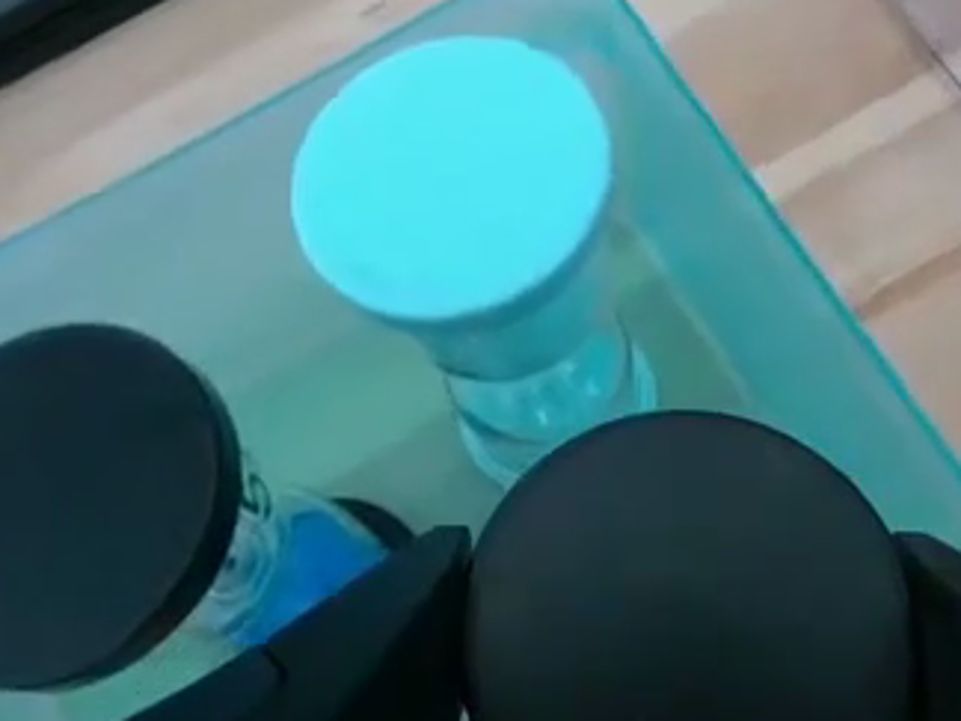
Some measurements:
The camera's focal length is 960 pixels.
For a straight-on approach to the teal-topped cylinder at (452, 173), shift the end effector 2.8cm left and 4.1cm up.
The remaining forward travel before the fingers are even with the teal-topped cylinder at (452, 173) is 3.4cm.
From the fingertips, the distance to the black-topped cylinder at (680, 648) comes to 2.1cm.
